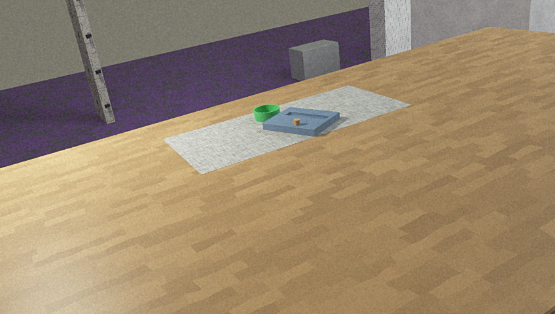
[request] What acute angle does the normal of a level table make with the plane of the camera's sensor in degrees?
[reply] 24 deg
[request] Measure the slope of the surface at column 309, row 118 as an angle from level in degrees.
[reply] 5 deg
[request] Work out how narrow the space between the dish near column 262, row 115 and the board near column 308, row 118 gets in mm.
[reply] 4 millimeters
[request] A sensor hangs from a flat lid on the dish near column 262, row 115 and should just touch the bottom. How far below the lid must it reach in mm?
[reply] 15 millimeters
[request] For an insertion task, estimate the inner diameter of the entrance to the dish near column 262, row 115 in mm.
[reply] 47 millimeters
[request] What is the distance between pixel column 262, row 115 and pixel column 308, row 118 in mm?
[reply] 97 millimeters
